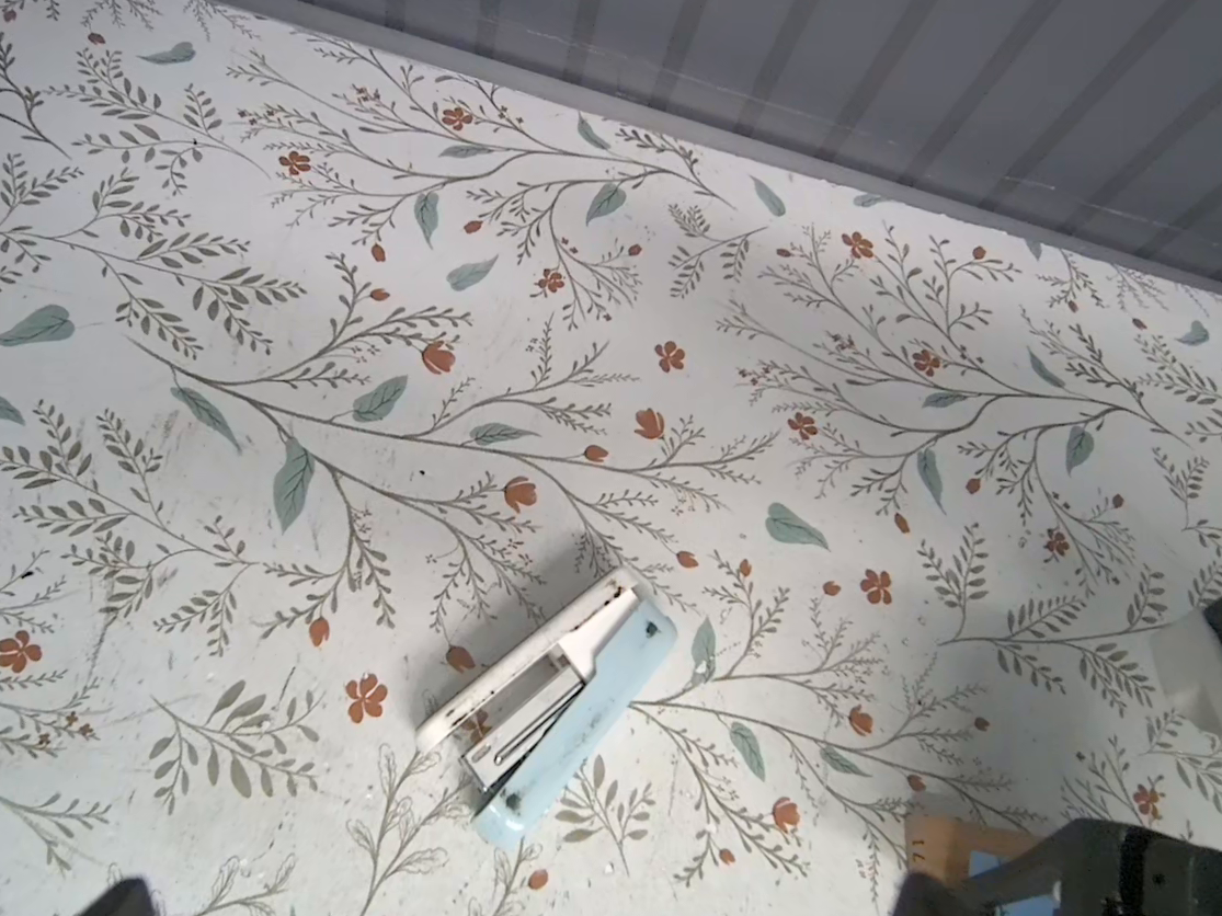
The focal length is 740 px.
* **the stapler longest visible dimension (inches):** 3.6
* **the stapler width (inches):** 1.8
